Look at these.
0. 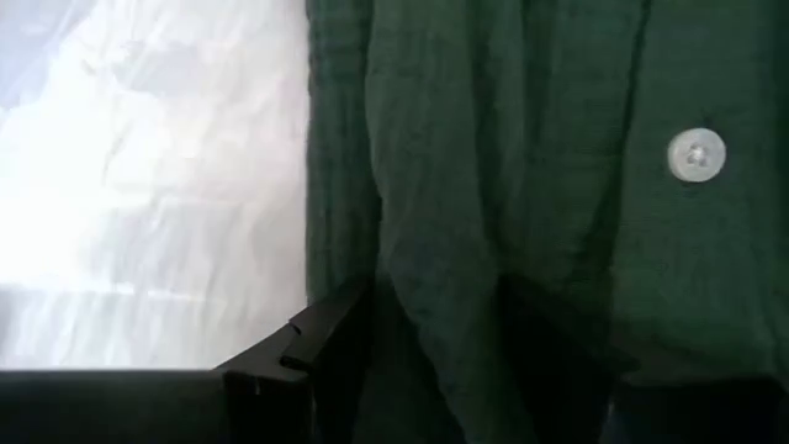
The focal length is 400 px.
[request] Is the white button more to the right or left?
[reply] right
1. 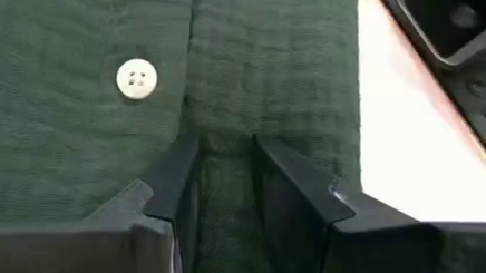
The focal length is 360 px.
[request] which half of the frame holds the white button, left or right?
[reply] left
